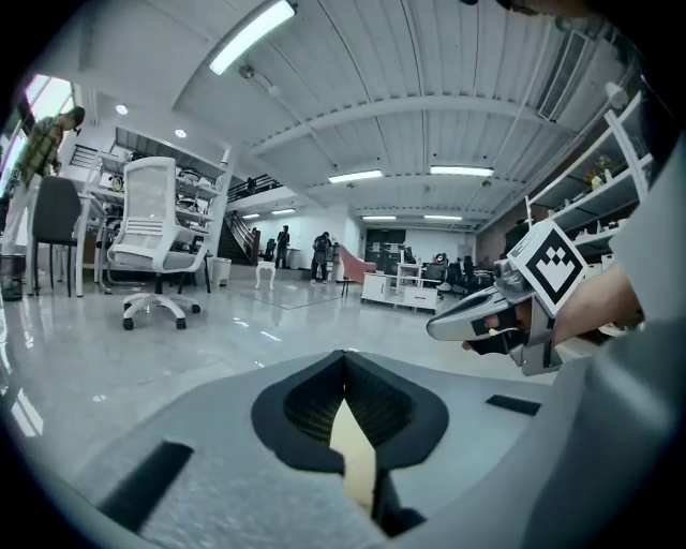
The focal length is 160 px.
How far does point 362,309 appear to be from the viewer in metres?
1.854

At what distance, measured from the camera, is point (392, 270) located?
572.1 cm

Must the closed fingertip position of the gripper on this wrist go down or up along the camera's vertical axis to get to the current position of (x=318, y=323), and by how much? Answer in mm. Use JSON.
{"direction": "down", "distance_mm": 333}

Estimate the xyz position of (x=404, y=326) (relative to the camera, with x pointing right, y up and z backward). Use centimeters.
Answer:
(53.1, -47.4, -133.5)

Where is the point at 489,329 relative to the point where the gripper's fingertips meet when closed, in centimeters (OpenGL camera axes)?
(14.3, -0.6, -2.0)

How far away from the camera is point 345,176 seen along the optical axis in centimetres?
319.9

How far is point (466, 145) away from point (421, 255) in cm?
398.5

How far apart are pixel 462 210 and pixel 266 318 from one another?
618.6cm

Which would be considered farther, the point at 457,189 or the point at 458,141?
the point at 457,189

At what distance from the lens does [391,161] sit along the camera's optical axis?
9.956ft

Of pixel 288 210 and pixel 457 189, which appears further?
pixel 288 210

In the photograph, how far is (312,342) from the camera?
2.804 feet

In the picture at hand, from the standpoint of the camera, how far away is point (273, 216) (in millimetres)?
6005

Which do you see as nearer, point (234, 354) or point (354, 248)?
point (234, 354)

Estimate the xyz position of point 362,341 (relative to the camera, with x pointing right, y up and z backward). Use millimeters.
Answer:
(115, -425, -948)

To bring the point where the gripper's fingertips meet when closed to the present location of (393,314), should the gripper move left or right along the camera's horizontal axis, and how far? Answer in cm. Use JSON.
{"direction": "right", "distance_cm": 55.2}

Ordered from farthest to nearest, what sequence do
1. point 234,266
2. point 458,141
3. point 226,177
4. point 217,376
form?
point 234,266
point 226,177
point 458,141
point 217,376

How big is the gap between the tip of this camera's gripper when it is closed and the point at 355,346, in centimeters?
83.2

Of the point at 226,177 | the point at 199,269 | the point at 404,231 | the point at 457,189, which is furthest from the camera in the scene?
the point at 404,231

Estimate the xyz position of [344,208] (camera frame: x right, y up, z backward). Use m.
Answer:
(0.016, 2.151, -5.211)

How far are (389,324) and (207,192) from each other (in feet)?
10.213

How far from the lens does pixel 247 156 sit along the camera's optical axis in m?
2.754

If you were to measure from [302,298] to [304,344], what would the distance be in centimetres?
129.1

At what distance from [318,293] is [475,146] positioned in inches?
152.48

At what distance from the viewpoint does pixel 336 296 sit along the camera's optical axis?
8.252 ft

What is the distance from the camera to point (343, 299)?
92.80 inches

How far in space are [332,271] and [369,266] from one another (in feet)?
9.157
